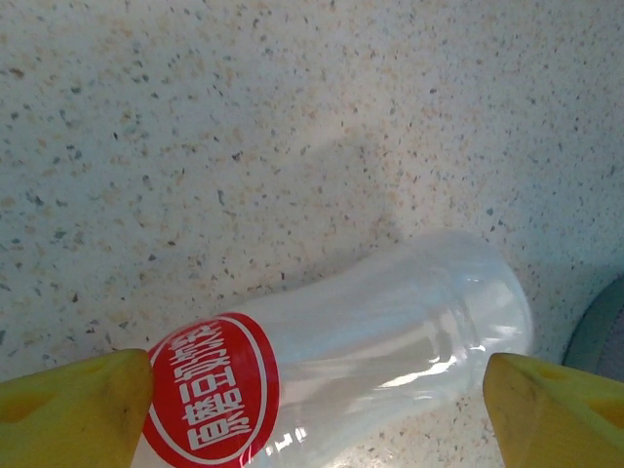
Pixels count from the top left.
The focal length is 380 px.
So is the red label seen at 213,411 left of the fingers, or right of them?
a) right b) left
b
